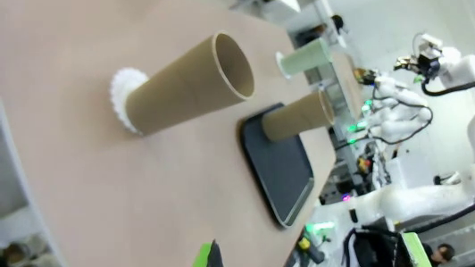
Input: If the brown cup at [211, 79] and the pale green cup at [314, 55] were accidentally swapped, on which side of the brown cup at [211, 79] would the pale green cup at [314, 55] then be, right or left?
Output: left
Input: Turn the picture upside down. Is the brown cup at [211, 79] now to the right or left of the pale green cup at [314, 55]?
Output: right
